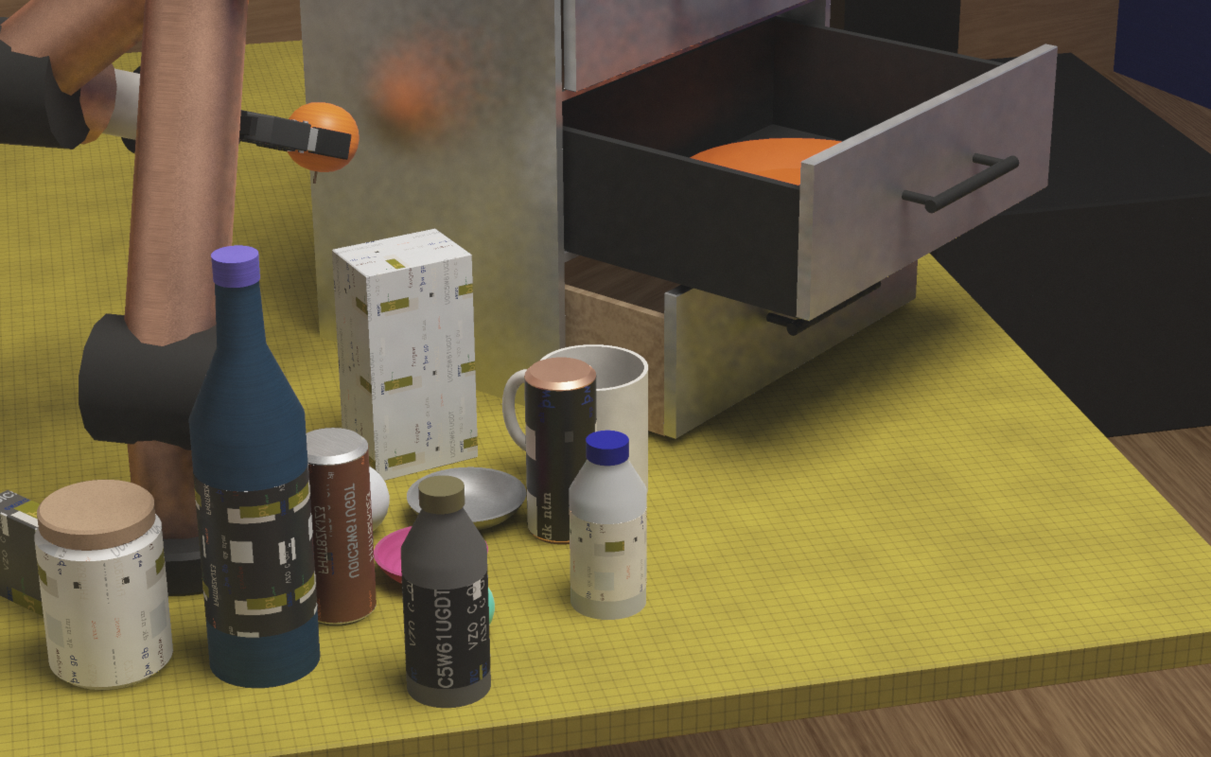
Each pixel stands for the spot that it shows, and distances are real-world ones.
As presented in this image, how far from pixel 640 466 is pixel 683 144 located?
0.386 meters

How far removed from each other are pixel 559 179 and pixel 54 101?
1.330 feet

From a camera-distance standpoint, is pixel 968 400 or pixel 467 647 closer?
pixel 467 647

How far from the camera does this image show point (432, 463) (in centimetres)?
195.6

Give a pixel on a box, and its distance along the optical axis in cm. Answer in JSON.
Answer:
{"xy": [407, 350], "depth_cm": 190.5}

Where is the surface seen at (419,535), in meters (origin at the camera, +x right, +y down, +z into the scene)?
(-0.121, 0.102, 1.599)

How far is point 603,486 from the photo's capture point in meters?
1.705

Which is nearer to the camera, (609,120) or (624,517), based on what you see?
(624,517)

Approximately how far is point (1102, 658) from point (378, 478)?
54.6 cm

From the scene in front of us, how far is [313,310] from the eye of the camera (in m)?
2.252

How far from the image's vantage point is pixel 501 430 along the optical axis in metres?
2.022

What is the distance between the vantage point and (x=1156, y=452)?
12.499 ft

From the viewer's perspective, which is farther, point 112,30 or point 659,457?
point 659,457

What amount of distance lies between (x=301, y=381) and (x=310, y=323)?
0.417ft

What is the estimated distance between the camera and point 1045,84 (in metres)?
2.066

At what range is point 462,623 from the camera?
5.291 ft

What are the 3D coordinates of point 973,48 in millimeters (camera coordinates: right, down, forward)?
(799, -717, 5335)

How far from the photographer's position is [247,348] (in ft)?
5.188
